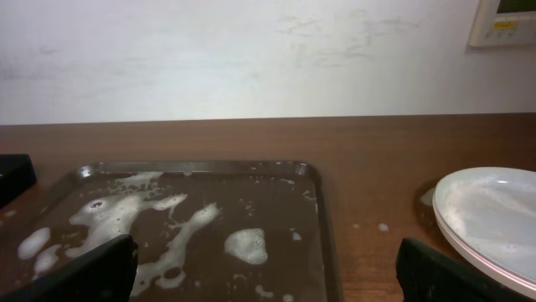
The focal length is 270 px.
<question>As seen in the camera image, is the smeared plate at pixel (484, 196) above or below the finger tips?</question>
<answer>Above</answer>
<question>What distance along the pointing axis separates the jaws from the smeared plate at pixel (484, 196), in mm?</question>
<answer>213 mm</answer>
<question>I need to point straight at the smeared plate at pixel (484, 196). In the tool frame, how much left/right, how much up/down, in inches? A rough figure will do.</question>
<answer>Right 11 in; down 5 in</answer>
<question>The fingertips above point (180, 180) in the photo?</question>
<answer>No</answer>
